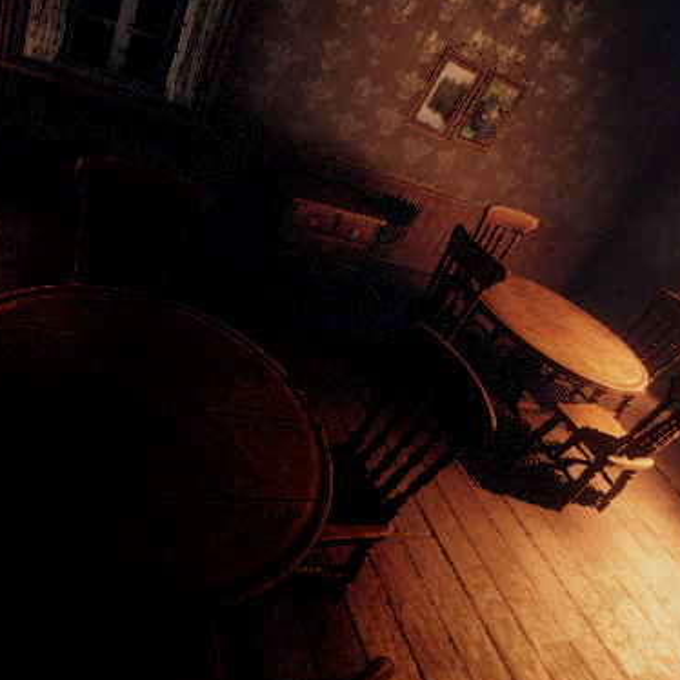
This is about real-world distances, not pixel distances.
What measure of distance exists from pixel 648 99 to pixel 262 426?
5988 millimetres

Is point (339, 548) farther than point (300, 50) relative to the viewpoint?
No

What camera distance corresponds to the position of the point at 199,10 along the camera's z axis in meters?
4.05

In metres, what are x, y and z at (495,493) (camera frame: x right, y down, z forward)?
(0.95, 0.97, 3.89)

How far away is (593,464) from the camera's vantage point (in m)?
3.91

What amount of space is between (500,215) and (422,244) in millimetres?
1357

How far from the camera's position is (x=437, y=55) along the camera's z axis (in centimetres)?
506

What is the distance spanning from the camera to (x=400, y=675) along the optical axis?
2.53 meters

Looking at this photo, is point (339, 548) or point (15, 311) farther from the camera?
point (339, 548)

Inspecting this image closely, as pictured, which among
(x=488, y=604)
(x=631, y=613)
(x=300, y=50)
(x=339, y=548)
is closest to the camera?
(x=339, y=548)

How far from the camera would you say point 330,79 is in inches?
189

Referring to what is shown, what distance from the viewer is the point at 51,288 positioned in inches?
84.3

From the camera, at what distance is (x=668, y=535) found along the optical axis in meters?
4.47

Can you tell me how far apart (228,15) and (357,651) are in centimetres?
414

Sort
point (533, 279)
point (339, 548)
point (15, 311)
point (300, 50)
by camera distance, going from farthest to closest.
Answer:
point (533, 279)
point (300, 50)
point (339, 548)
point (15, 311)

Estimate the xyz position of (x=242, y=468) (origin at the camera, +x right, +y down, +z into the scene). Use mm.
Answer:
(-330, 419, 1890)

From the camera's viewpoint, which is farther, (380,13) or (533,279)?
(533,279)

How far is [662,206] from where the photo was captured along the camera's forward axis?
274 inches

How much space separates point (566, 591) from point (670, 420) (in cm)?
116

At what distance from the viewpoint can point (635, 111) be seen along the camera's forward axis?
6310mm

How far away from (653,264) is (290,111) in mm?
4517

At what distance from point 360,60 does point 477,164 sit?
5.70 ft

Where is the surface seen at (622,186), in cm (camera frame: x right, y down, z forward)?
(308, -173, 695)
